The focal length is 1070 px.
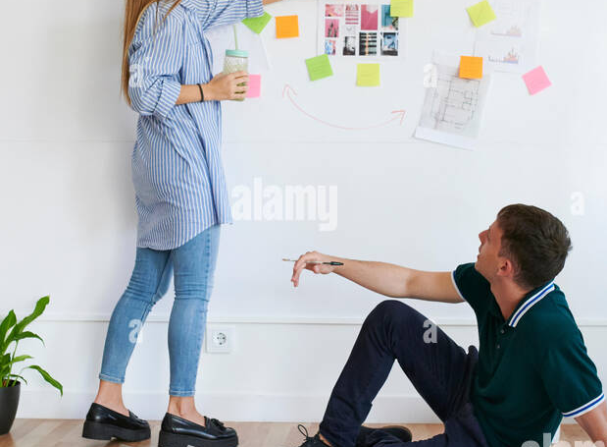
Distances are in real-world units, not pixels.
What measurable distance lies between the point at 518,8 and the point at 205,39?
1.03 m

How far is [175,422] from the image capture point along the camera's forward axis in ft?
10.3

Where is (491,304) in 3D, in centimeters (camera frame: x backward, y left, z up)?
(-268, -47, -20)

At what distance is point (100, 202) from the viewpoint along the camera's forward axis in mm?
3565

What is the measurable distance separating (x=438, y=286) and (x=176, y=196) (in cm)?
88

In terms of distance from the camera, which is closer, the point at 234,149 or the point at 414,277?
the point at 414,277

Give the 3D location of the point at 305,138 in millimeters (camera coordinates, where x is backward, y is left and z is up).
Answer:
(-3532, -6, 282)

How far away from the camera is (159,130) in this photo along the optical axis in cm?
323

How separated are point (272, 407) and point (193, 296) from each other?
56 centimetres

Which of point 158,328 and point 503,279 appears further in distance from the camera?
point 158,328

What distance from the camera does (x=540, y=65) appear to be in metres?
3.52

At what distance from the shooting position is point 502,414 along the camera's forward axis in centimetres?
260

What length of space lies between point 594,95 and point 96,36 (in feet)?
5.43

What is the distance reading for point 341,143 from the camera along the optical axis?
11.6 feet

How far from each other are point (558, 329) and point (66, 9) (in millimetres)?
2004

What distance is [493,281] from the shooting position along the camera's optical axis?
8.50ft

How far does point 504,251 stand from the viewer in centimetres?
253

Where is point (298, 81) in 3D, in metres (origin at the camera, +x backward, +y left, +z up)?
(-3.52, 0.02, 0.47)

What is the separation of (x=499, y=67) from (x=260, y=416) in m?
1.40

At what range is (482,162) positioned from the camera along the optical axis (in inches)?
139
